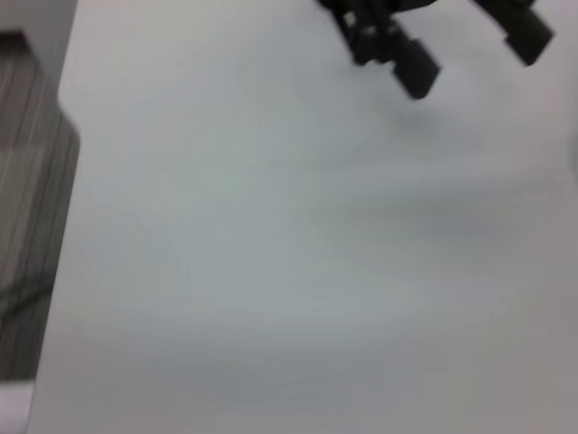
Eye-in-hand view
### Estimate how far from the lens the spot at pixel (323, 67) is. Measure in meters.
0.459

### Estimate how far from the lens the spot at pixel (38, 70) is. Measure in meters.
1.778

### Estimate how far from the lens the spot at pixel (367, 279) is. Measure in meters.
0.349

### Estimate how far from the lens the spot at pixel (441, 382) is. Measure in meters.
0.310

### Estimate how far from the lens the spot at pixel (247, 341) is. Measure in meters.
0.333

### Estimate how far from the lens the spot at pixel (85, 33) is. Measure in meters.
0.512

